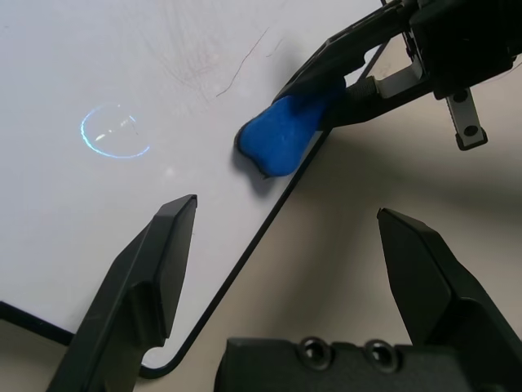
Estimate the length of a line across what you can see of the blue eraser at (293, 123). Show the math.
Physical span: about 6.5 cm
Endpoints: (254, 162), (328, 89)
Span in the image = sqrt((328 - 254)^2 + (162 - 89)^2) = 104 px
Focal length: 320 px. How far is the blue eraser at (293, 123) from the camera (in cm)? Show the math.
Depth = focal length * physical span / span in the image = 320 * 6.5 / 104 = 20.0 cm
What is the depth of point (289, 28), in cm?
23.2
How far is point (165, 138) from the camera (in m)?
0.183
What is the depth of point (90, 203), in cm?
16.1
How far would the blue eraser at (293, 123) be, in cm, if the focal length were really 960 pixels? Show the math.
Depth = focal length * physical span / span in the image = 960 * 6.5 / 104 = 60.0 cm
